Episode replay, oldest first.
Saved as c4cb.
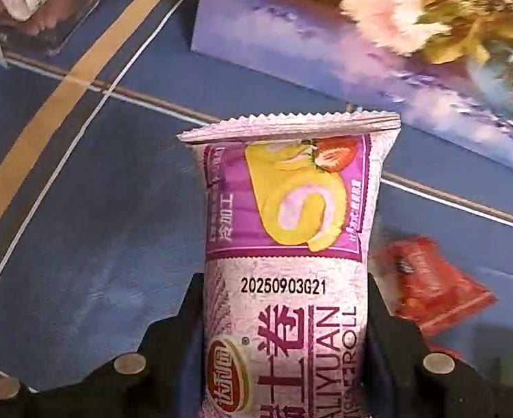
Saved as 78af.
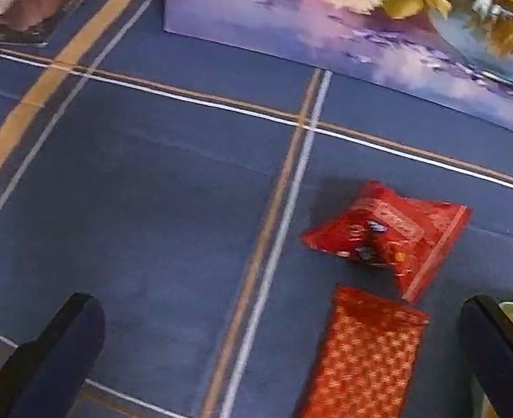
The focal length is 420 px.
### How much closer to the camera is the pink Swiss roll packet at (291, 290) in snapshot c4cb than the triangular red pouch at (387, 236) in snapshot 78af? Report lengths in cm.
12.5 centimeters

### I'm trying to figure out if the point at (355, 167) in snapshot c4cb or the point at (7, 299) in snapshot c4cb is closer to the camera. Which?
The point at (355, 167) in snapshot c4cb

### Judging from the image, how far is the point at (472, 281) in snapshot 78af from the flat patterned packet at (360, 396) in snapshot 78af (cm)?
11.5 centimeters

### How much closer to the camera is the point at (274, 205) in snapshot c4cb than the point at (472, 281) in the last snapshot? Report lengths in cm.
15.8 centimeters

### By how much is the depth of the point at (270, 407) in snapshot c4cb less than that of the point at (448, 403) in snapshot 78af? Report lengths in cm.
12.8 centimeters

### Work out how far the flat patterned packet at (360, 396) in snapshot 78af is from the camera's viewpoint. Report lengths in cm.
21.2 centimeters

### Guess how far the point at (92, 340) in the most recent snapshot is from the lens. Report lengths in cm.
10.0 centimeters

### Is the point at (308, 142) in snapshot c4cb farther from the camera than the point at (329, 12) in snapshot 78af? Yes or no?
No

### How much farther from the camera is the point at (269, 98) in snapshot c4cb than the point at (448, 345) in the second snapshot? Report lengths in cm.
10.2 centimeters

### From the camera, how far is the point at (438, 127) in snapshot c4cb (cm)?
34.1 centimeters

